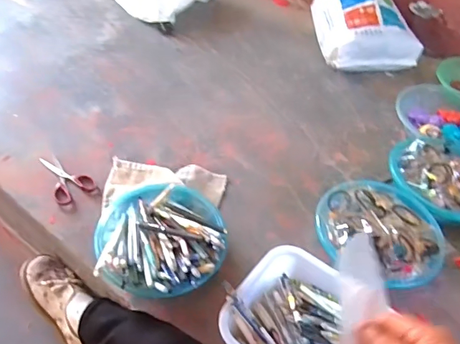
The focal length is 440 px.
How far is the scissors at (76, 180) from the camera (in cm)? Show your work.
Edges: (43, 158), (63, 206)
Actual span across the line of sight ≈ 11.0 cm
Span in pixels = sqrt((63 - 43)^2 + (206 - 158)^2) = 52 px
Depth = focal length * actual span / span in pixels = 440 * 11.0 / 52 = 93.1 cm
